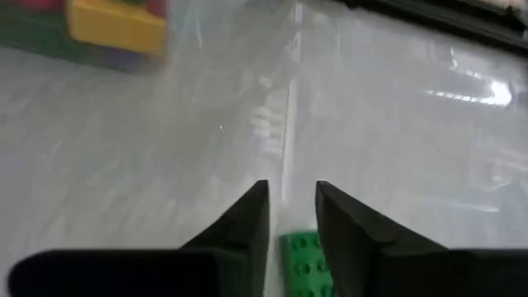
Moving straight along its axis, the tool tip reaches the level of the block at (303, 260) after 5.4 centimeters.
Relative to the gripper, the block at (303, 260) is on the right.
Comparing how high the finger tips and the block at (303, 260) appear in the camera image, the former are higher.
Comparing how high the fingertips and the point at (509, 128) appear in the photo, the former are lower.
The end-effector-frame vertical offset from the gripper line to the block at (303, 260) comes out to 8.5 centimeters down.
